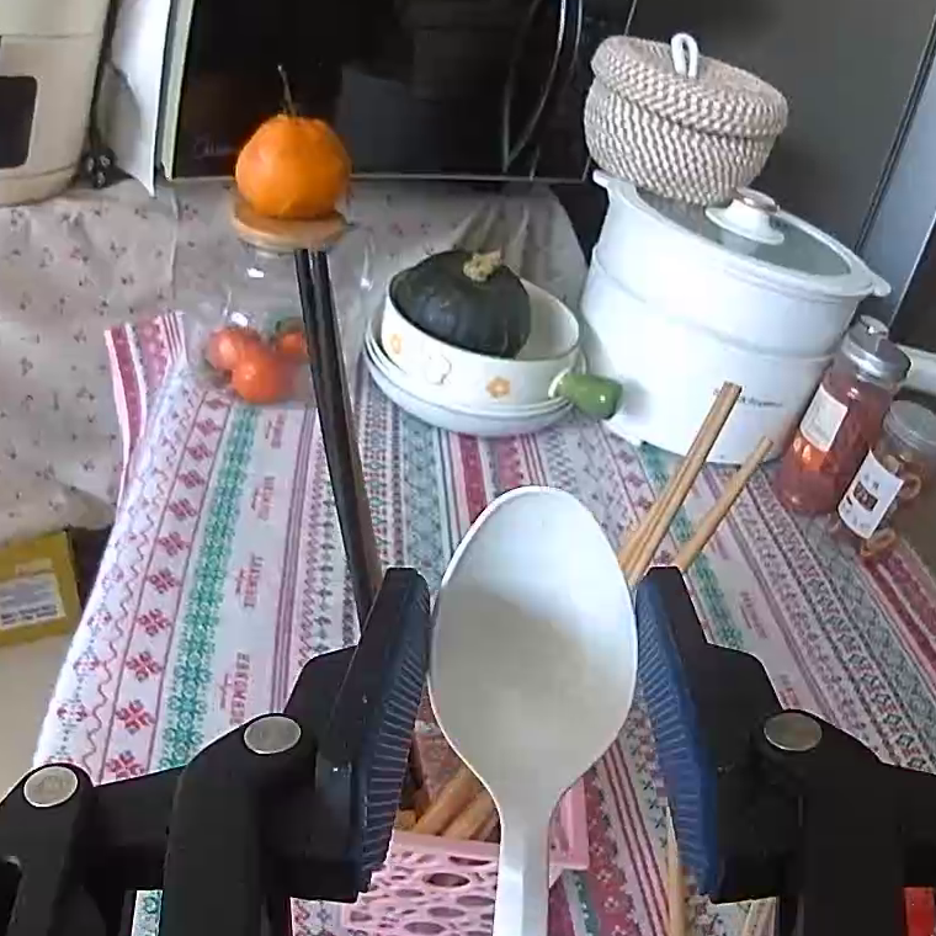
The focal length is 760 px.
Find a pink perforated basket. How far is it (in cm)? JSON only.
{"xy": [432, 891], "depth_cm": 21.7}
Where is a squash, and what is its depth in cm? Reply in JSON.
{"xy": [459, 296], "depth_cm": 52.8}
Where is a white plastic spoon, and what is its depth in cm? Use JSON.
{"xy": [535, 607], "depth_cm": 11.9}
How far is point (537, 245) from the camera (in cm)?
86.1
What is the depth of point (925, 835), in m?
0.061
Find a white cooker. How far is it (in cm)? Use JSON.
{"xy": [740, 291], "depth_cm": 51.6}
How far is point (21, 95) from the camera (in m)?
0.448
